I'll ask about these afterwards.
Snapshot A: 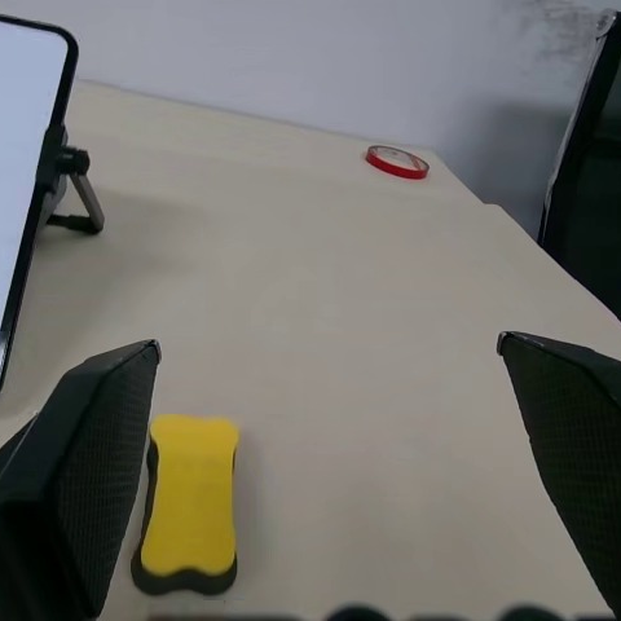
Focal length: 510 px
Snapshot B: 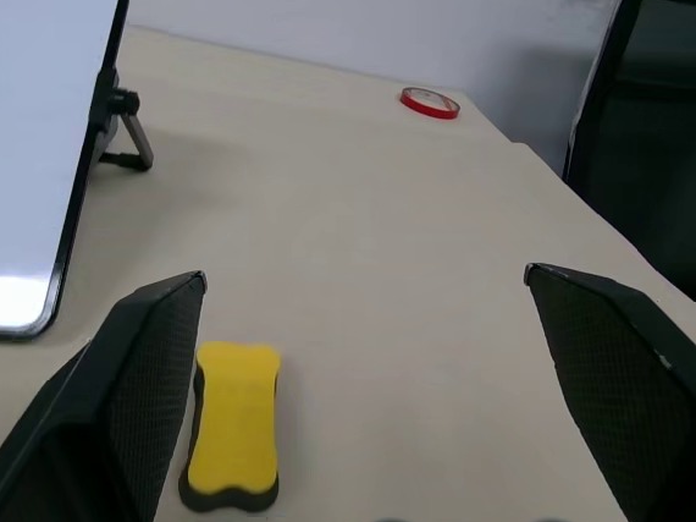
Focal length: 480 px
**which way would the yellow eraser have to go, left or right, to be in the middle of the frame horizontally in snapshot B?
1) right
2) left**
1

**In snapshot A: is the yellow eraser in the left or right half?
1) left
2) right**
1

